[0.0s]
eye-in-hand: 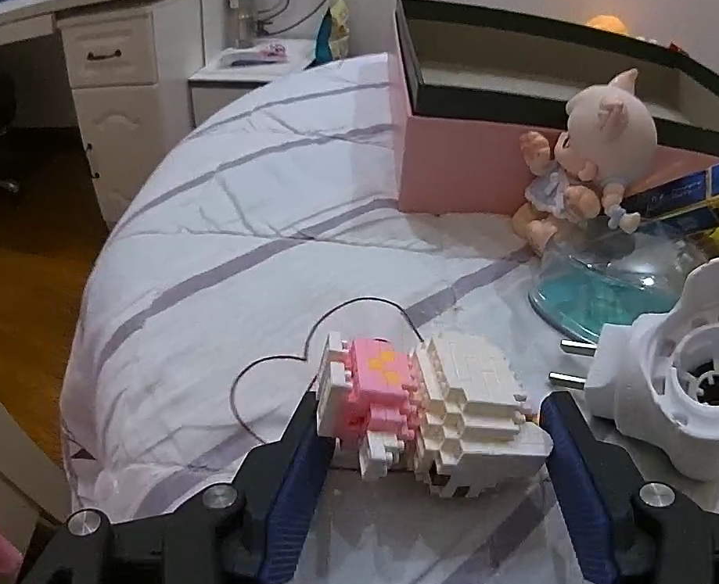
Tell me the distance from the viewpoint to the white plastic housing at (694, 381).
In camera coordinates, the white plastic housing at (694, 381) has a depth of 10.8 centimeters.
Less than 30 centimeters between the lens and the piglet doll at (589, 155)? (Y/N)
Y
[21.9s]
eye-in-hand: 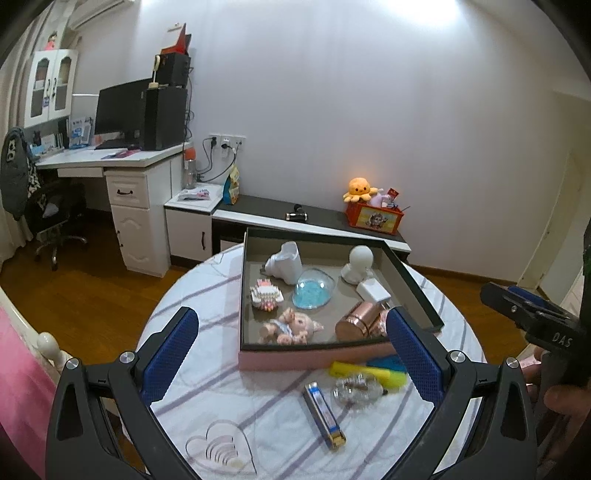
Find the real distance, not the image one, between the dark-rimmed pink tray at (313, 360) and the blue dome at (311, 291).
The distance separating the dark-rimmed pink tray at (313, 360) and the blue dome at (311, 291) is roughly 13.5 centimeters.
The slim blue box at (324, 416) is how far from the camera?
From the viewpoint of this photo, the slim blue box at (324, 416) is 17.9 centimeters away.
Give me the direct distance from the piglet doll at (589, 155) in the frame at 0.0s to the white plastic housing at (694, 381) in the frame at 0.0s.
The real-world distance between the piglet doll at (589, 155) in the frame at 0.0s and the white plastic housing at (694, 381) in the frame at 0.0s is approximately 8.8 centimeters.
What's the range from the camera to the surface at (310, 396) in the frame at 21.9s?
Looking through the camera, the surface at (310, 396) in the frame at 21.9s is about 19.8 centimeters away.
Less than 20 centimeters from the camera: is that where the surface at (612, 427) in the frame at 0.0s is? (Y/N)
Y
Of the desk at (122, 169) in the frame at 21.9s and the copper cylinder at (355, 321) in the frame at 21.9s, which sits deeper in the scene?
Of the desk at (122, 169) in the frame at 21.9s and the copper cylinder at (355, 321) in the frame at 21.9s, the more distant from the viewpoint is the desk.
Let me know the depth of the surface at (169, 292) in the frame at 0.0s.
Measured from the camera, the surface at (169, 292) in the frame at 0.0s is 16.1 centimeters away.
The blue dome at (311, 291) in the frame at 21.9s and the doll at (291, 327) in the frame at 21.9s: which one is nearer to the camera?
In the depth comparison of the blue dome at (311, 291) in the frame at 21.9s and the doll at (291, 327) in the frame at 21.9s, the closer one is the doll.
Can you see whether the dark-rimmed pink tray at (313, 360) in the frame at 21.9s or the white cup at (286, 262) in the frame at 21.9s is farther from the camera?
Between the dark-rimmed pink tray at (313, 360) in the frame at 21.9s and the white cup at (286, 262) in the frame at 21.9s, the object deeper in the scene is the white cup.
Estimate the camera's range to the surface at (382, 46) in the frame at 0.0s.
The photo places the surface at (382, 46) in the frame at 0.0s at a depth of 134.5 centimeters.
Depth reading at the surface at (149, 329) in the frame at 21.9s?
The distance between the lens and the surface at (149, 329) in the frame at 21.9s is 24.2 centimeters.
